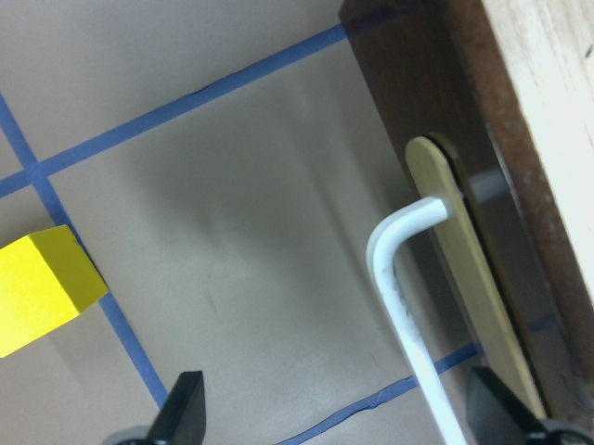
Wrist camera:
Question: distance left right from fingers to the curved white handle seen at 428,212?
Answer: It's 3.3 cm right.

